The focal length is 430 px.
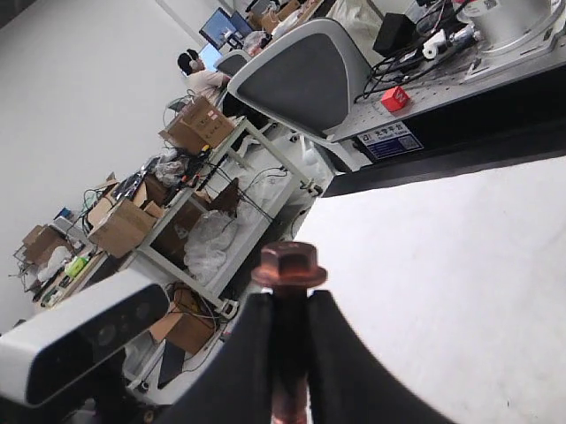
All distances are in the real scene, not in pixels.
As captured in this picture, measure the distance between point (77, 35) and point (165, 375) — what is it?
248.4 centimetres

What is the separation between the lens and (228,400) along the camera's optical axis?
7.2 cm

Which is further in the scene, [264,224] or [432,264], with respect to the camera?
[264,224]

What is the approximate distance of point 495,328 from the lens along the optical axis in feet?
1.351

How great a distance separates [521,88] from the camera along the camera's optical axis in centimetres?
57.4

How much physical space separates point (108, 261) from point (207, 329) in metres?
0.589

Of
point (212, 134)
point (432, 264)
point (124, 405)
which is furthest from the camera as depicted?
point (212, 134)

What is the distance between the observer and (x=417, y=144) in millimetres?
745

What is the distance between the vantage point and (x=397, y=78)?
83.4 cm

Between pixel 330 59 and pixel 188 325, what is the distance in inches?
56.05

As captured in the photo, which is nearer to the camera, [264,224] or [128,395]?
[128,395]

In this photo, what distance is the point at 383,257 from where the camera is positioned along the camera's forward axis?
1.952 ft

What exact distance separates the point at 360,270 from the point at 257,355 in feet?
1.769

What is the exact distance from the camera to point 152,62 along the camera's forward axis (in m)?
3.367

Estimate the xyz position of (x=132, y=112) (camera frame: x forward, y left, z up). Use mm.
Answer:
(3304, 1163, 611)

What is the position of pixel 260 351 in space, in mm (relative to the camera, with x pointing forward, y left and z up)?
(87, 5, -31)

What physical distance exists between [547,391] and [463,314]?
0.111m

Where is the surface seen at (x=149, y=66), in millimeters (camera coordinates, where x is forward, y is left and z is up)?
(3360, 1046, 974)

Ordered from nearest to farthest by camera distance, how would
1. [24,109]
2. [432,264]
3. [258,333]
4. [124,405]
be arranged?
1. [258,333]
2. [124,405]
3. [432,264]
4. [24,109]

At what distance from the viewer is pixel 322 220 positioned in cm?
78.4

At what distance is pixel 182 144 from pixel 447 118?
4.903ft

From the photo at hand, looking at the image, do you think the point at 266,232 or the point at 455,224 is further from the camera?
the point at 266,232

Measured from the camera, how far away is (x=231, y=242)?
212.7cm
